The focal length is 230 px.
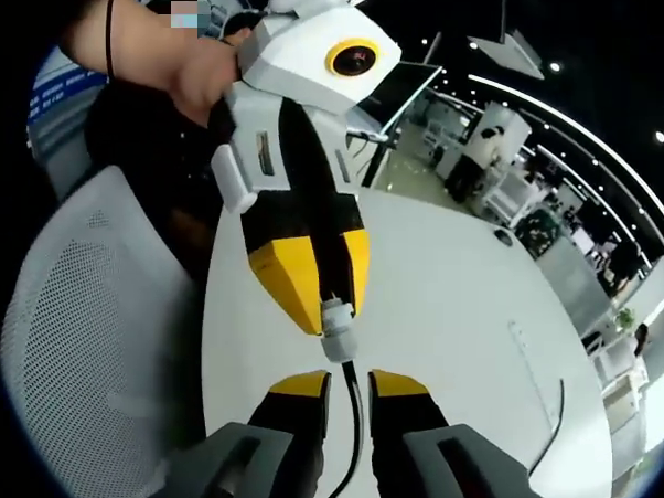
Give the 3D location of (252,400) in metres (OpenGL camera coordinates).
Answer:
(-0.083, -0.152, -0.192)

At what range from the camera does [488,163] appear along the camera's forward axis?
2.693 m

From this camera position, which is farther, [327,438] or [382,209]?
[382,209]

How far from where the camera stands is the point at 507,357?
0.328 metres

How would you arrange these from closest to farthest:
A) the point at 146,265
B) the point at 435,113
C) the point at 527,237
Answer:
the point at 146,265 → the point at 527,237 → the point at 435,113

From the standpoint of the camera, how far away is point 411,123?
433.7cm

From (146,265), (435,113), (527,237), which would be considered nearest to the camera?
(146,265)

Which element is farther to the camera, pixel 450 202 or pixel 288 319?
pixel 450 202

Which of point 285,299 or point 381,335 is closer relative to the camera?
point 285,299

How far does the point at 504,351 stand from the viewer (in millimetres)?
337

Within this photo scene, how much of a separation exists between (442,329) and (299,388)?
1.091 ft

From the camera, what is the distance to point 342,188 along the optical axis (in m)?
0.122

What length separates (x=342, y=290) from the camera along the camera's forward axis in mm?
117

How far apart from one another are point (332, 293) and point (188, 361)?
0.741ft

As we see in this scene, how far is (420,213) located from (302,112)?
0.575 metres

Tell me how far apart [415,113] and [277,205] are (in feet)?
17.700

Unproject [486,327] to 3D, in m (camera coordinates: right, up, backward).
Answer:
(0.310, -0.154, -0.374)

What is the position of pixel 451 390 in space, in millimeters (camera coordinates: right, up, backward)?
(170, -200, -256)

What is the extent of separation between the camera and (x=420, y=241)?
0.512m

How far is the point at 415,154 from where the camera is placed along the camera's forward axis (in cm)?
421.4

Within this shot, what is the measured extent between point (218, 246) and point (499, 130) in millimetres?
3790

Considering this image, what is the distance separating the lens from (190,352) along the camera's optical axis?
22.6 cm

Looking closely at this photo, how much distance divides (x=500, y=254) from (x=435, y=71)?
61.0cm
